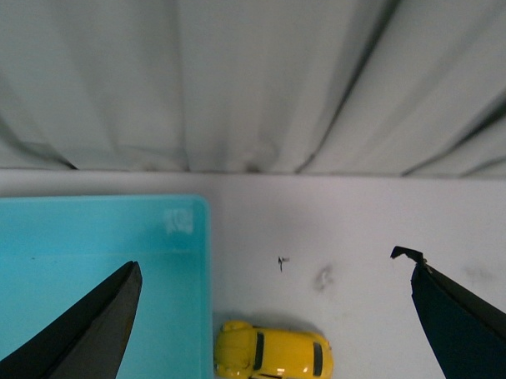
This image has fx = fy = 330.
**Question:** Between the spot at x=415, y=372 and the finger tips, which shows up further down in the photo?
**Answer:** the spot at x=415, y=372

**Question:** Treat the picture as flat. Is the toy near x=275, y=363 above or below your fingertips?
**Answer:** below

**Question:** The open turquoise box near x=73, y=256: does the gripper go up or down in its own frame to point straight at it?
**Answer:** down

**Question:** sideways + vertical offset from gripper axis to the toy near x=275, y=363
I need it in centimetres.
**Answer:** 2.1 centimetres to the right, 18.1 centimetres down

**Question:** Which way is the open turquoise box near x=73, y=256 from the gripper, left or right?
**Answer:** left

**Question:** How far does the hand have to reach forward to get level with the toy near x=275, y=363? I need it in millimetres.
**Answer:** 84 millimetres

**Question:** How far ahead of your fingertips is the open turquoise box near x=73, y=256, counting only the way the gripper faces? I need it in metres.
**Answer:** 0.180 metres

